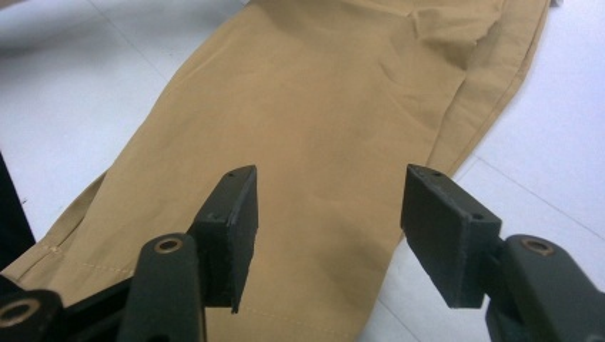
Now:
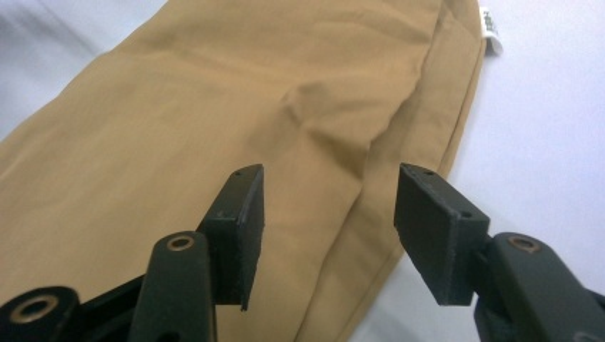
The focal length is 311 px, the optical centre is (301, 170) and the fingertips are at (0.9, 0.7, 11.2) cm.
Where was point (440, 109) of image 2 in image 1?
[518, 33]
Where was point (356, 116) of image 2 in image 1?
[462, 27]
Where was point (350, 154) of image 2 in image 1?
[460, 50]
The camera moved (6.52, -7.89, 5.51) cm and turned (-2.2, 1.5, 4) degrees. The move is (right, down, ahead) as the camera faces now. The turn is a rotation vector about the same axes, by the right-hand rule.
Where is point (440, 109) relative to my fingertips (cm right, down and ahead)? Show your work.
Match in image 1: (518, 33)
Lens distortion: small
Corrected for the turn = (518, 33) rotated by (2.2, -1.5, -4) degrees = (500, 6)
Parallax in y = 6 - 109 = -103 px
Pixels from centre = 6 - 170 = -164 px
Depth = (focal length * move down - pixels from centre * move ahead) / parallax = (311 * (-7.89) - (-164) * 5.51) / (-103) = (-2453.79 - (-903.64)) / (-103) = -1550.15 / (-103) = 15.1 cm
Right of the camera = (x - centre x) * depth / focal length = (440 - 301) * 15.1 / 311 = 6.7 cm
Down from the camera = (y - centre y) * depth / focal length = (109 - 170) * 15.1 / 311 = -3.0 cm
Offset = (right, down, depth) - fingertips = (6.7, -3.0, 15.1) - (0.9, 0.7, 11.2) = (5.8, -3.7, 3.9) cm
If I closed now, would that point be between the fingertips? no
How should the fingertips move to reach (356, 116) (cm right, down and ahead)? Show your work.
Match in image 1: (462, 27)
Lens distortion: small
Corrected for the turn = (462, 27) rotated by (2.2, -1.5, -4) degrees = (444, 3)
Parallax in y = 3 - 116 = -113 px
Pixels from centre = 3 - 170 = -167 px
Depth = (focal length * move down - pixels from centre * move ahead) / parallax = (311 * (-7.89) - (-167) * 5.51) / (-113) = (-2453.79 - (-920.17)) / (-113) = -1533.62 / (-113) = 13.6 cm
Right of the camera = (x - centre x) * depth / focal length = (356 - 301) * 13.6 / 311 = 2.4 cm
Down from the camera = (y - centre y) * depth / focal length = (116 - 170) * 13.6 / 311 = -2.4 cm
Offset = (right, down, depth) - fingertips = (2.4, -2.4, 13.6) - (0.9, 0.7, 11.2) = (1.5, -3.1, 2.4) cm
If I closed now, would that point be between the fingertips? no
